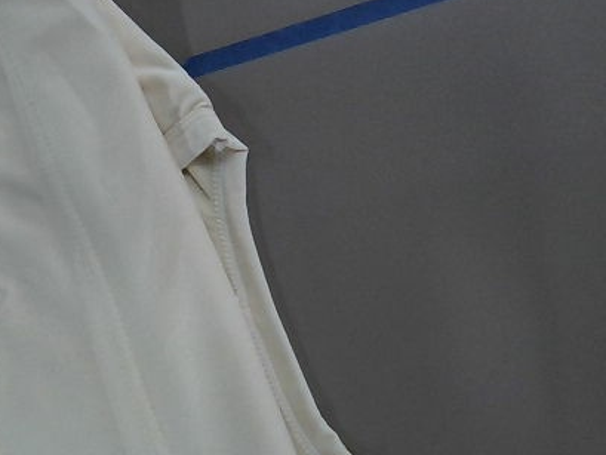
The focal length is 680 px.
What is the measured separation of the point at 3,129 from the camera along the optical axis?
0.323 metres

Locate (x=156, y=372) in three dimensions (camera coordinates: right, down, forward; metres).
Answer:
(-0.066, 0.065, 0.309)

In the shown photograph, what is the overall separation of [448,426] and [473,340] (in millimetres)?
39

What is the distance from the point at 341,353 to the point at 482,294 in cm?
6.7

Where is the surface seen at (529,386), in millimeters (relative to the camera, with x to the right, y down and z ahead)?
(96, 67, 298)

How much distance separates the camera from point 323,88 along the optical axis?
1.008ft

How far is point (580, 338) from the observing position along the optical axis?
294mm

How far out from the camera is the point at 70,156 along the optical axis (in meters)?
0.304

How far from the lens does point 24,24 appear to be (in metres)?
0.300

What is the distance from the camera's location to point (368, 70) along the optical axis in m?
0.304

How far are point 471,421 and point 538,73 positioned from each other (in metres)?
0.152

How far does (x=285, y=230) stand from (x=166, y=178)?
58 millimetres

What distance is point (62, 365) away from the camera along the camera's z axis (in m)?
0.322

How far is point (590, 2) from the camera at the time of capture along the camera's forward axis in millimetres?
289

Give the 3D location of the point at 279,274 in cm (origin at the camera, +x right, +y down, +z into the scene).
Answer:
(-1.1, 2.2, 31.4)

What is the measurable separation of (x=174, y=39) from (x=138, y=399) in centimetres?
16.7

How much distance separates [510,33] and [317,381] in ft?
0.573

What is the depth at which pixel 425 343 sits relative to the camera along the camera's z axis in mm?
304
